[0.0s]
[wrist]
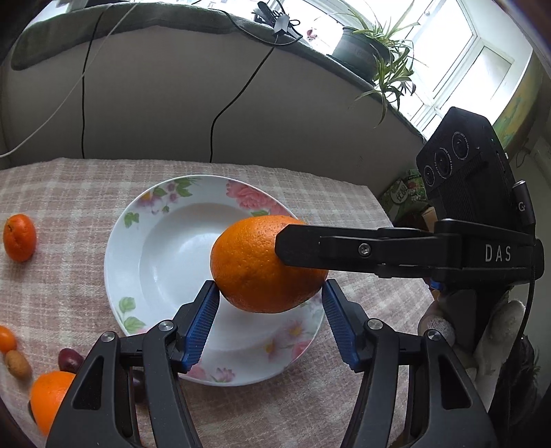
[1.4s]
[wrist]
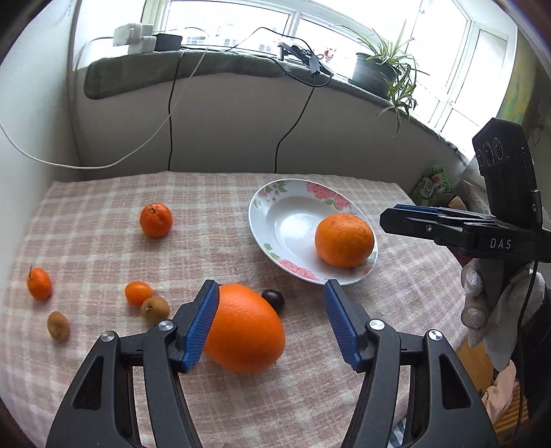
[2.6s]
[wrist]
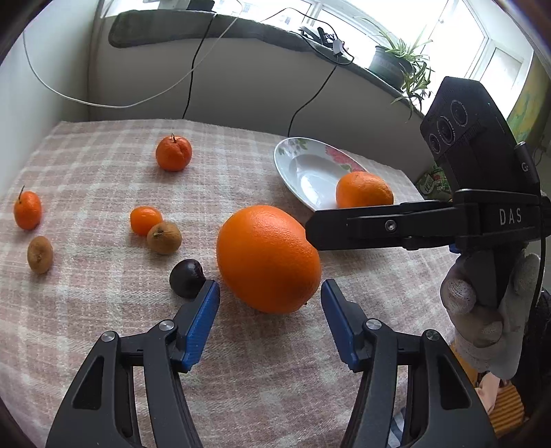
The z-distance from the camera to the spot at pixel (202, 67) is 30.6 cm.
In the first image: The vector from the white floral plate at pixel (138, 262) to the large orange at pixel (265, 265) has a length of 10.1 cm.
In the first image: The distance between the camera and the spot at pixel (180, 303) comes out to 14.2 cm.
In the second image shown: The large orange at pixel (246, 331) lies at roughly 13.2 cm from the camera.
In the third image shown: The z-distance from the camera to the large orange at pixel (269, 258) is 11.3 cm.
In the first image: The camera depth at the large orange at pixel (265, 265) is 9.8 cm.
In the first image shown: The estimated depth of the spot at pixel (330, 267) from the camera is 8.5 cm.
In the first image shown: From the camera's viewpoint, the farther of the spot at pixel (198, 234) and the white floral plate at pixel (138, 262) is the spot at pixel (198, 234).
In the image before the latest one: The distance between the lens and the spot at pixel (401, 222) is 13.2 cm.
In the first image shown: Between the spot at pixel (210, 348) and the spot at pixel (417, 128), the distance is 75.8 cm.
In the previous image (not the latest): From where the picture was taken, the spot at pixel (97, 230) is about 20.7 cm away.
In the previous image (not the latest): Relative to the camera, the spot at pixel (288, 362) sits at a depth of 17.0 cm.
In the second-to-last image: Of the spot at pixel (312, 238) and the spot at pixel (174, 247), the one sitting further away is the spot at pixel (312, 238).
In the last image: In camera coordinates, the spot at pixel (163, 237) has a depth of 14.2 cm.
